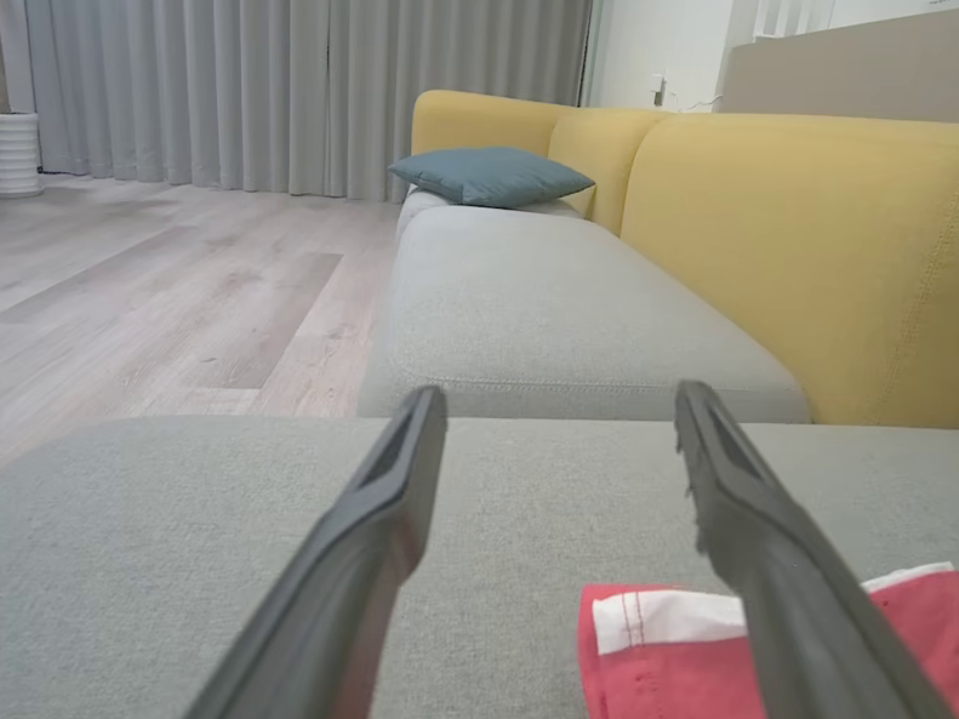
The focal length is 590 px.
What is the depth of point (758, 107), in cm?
163.8
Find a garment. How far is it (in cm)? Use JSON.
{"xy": [667, 666], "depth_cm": 21.1}
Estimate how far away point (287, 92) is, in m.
3.330
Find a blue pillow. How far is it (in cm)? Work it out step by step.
Location: (500, 175)
Edge pixels: (400, 177), (587, 177)
Size in pixels = 587 - 400 = 187 px
Actual size ≈ 58.3 cm
Distance = focal length × actual size / size in pixels = 590 × 58.3 / 187 = 183.9 cm
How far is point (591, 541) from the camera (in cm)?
35.2
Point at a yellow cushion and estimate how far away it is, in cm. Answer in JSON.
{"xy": [898, 244], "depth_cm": 69.3}
